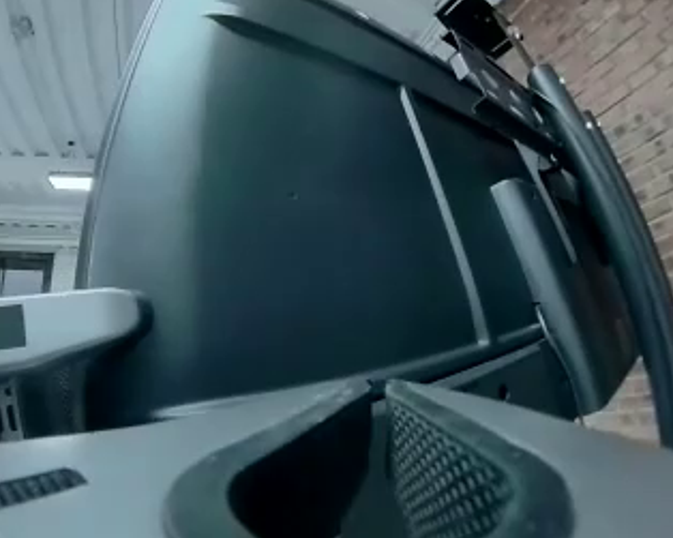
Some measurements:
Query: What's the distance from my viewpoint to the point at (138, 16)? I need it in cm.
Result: 133.2 cm.
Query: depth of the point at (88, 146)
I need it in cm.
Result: 227.9 cm.
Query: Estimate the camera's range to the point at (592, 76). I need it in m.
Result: 0.820 m.
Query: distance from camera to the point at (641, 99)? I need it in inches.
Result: 27.0 in.
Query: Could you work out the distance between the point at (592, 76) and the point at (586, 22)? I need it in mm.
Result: 230 mm.
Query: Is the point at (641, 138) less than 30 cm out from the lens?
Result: No.
